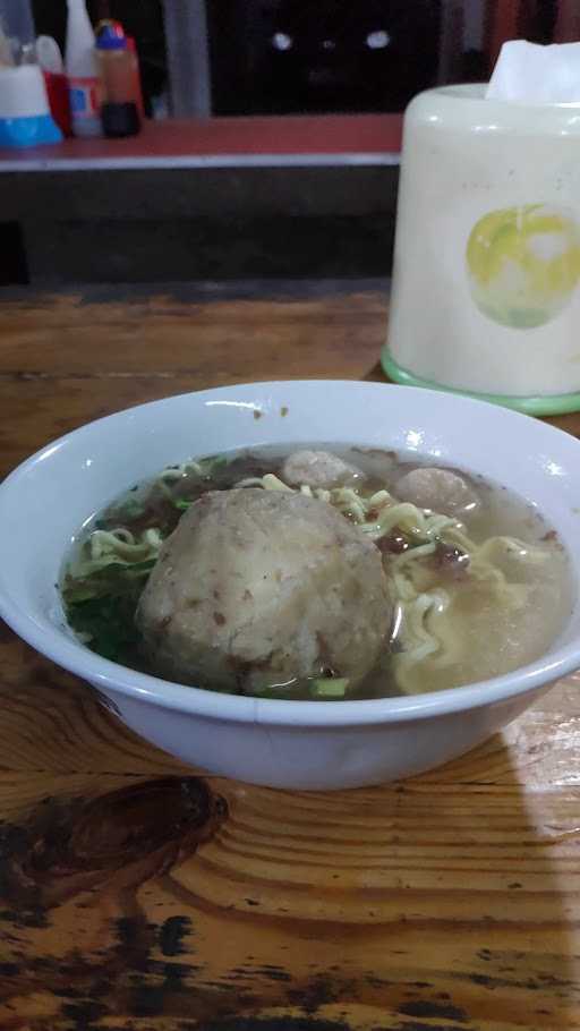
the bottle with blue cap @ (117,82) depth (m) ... 1.99
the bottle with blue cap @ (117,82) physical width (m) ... 0.05
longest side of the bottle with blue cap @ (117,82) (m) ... 0.19
